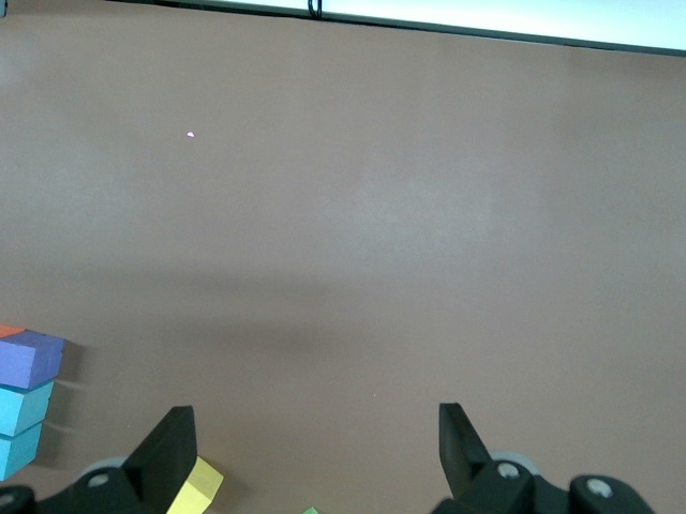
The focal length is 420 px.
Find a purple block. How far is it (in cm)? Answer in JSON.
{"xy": [29, 353], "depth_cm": 57.0}
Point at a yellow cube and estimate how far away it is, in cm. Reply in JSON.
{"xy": [198, 489], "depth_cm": 57.4}
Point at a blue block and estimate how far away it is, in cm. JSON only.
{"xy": [23, 406], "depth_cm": 57.3}
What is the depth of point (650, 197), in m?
0.608
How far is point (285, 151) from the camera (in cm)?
61.3
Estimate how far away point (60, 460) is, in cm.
63.6
